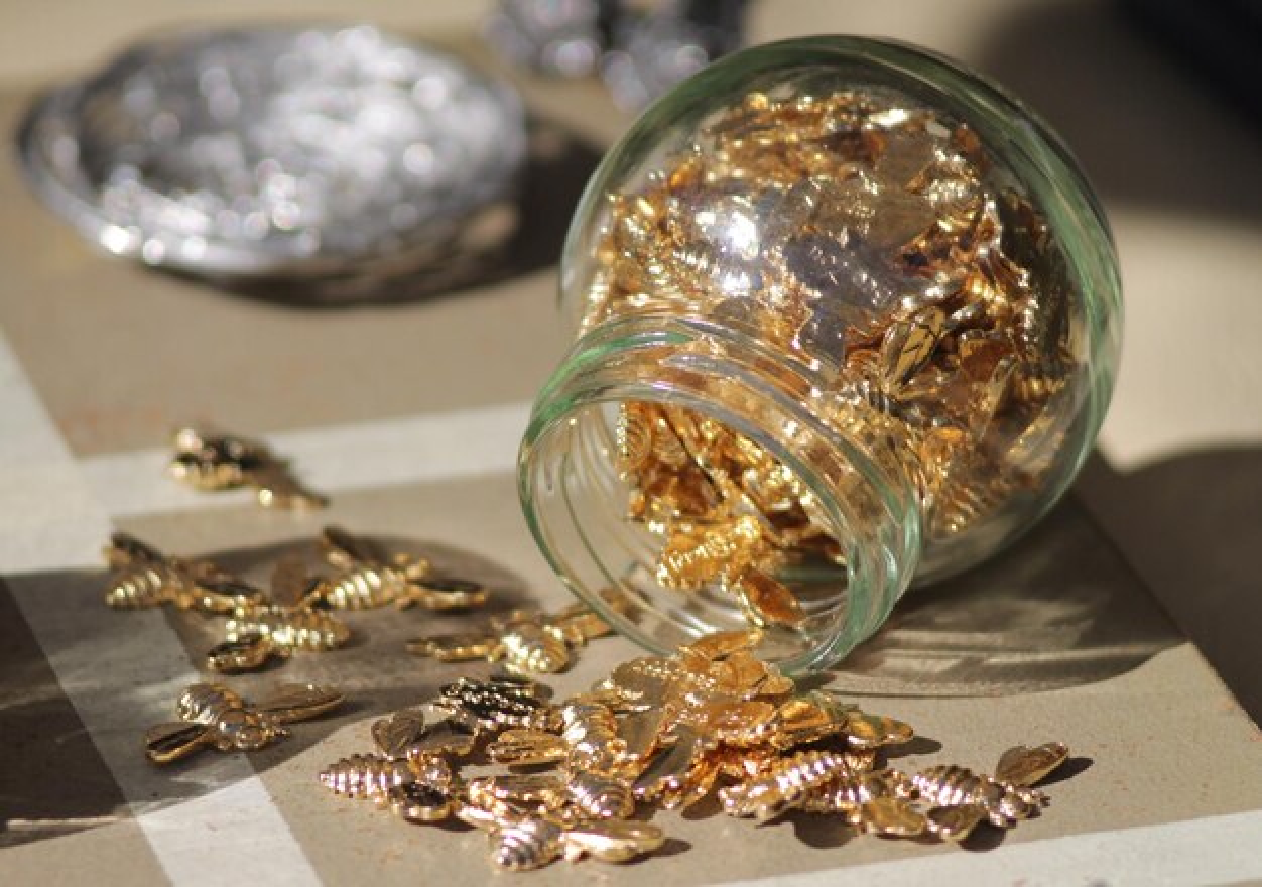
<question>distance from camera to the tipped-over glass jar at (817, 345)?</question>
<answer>The range from the camera to the tipped-over glass jar at (817, 345) is 33.8 cm.</answer>
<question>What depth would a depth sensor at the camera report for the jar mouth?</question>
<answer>Relative to the camera, the jar mouth sits at a depth of 33.1 cm.</answer>
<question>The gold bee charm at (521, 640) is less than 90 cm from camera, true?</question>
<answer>yes</answer>
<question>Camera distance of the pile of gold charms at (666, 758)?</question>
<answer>The z-distance from the camera to the pile of gold charms at (666, 758) is 33.9 cm.</answer>
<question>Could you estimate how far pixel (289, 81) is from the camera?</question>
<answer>Pixel (289, 81) is at a depth of 47.2 cm.</answer>
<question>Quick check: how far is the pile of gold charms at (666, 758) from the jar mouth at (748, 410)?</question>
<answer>The jar mouth at (748, 410) lies at a distance from the pile of gold charms at (666, 758) of about 3.9 cm.</answer>
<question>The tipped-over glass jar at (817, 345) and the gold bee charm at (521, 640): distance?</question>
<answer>The vector from the tipped-over glass jar at (817, 345) to the gold bee charm at (521, 640) has a length of 5.1 cm.</answer>
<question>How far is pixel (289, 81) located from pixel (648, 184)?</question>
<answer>Measured point to point, pixel (289, 81) and pixel (648, 184) are 12.7 cm apart.</answer>
